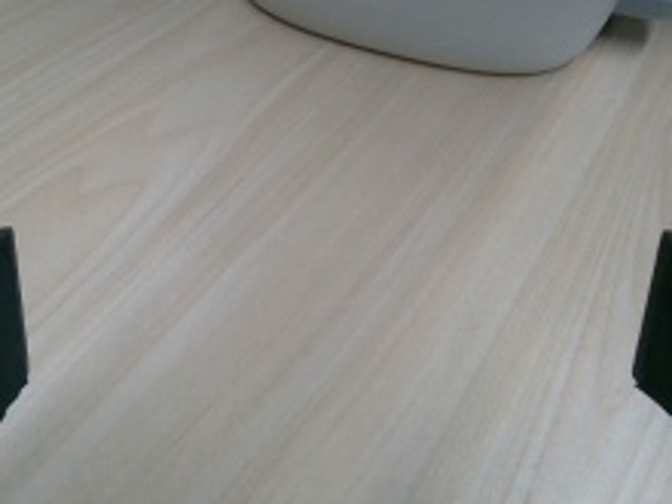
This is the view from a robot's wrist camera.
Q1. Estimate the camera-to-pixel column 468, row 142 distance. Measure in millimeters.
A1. 271 millimetres.

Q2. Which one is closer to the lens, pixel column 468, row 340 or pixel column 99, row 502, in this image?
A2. Pixel column 99, row 502.

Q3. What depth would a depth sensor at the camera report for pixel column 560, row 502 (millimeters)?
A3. 188 millimetres.

